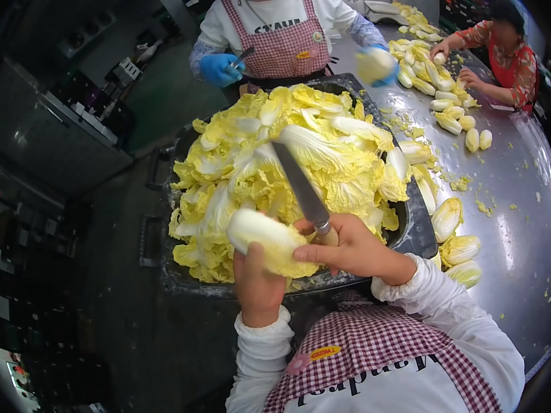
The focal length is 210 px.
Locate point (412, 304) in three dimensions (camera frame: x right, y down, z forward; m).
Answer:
(0.213, 0.151, 0.252)

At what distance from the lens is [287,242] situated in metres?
0.244

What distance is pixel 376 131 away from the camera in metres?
0.379

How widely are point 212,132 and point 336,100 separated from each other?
1.090 feet

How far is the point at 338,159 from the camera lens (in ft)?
0.994

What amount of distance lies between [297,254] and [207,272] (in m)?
0.275

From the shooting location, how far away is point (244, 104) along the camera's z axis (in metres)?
0.528

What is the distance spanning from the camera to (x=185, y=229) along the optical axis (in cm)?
51.2

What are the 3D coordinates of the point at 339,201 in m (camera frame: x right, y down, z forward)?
(0.097, -0.008, 0.313)

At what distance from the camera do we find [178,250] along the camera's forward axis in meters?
0.492

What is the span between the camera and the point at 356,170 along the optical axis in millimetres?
307

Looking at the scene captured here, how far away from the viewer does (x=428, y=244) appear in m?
0.317

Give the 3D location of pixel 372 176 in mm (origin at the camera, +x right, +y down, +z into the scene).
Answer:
(154, -47, 312)

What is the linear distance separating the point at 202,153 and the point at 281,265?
396 mm

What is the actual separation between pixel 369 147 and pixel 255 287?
1.173 ft

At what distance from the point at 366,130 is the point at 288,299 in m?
1.112

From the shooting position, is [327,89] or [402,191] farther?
[327,89]

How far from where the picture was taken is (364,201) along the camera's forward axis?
319 mm

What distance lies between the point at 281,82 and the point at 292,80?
37 mm
